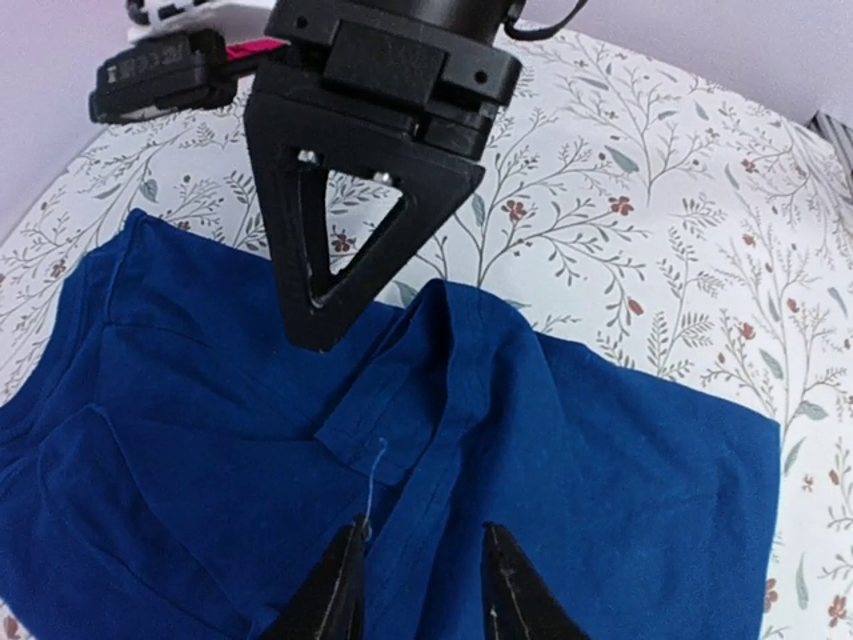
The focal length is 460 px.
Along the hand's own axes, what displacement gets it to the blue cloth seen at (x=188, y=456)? 10.2 cm to the left, 4.4 cm down, 6.7 cm forward
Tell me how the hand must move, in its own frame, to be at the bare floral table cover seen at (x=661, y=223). 15.8 cm to the right, 2.5 cm up, 20.8 cm forward
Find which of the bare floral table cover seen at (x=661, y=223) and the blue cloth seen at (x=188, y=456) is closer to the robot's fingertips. the blue cloth
